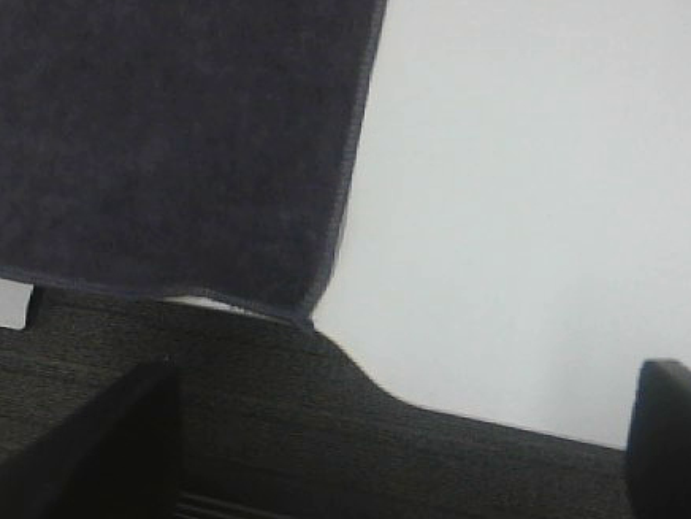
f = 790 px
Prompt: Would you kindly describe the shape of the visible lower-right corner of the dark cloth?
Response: It comes to a fairly pointed corner where two stitched edges meet.

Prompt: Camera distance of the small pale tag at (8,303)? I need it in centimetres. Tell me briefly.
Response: Estimated at 118.8 cm.

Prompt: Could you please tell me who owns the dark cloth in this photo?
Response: I'm afraid the photo can't show who owns the cloth.

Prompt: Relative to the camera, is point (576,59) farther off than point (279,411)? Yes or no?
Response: no

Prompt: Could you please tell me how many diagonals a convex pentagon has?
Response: A convex pentagon has five diagonals.

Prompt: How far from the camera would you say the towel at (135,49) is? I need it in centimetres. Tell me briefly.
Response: Around 39.4 cm.

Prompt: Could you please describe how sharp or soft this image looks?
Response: Somewhat soft and grainy.

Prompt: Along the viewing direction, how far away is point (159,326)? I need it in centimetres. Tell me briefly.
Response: About 113.2 cm.

